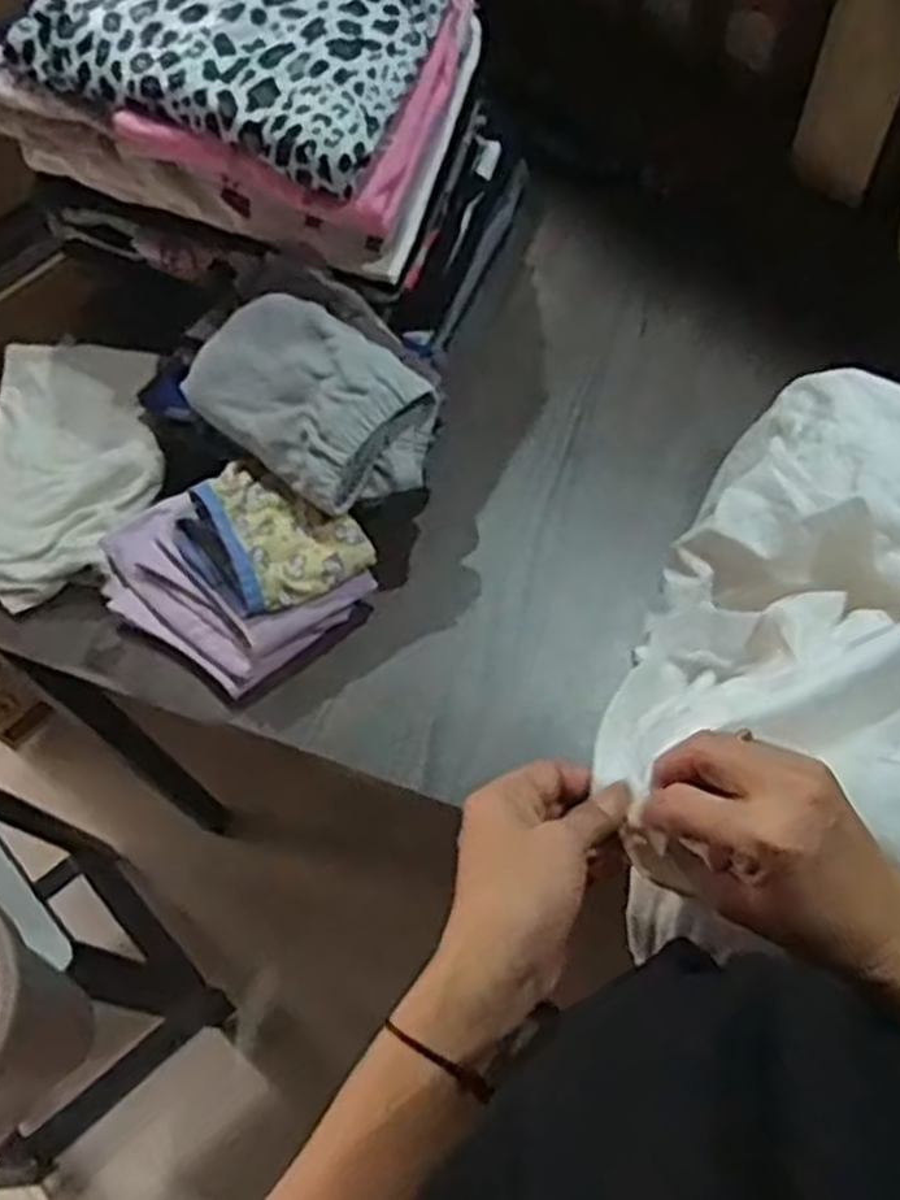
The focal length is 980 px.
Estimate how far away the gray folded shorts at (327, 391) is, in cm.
67.9
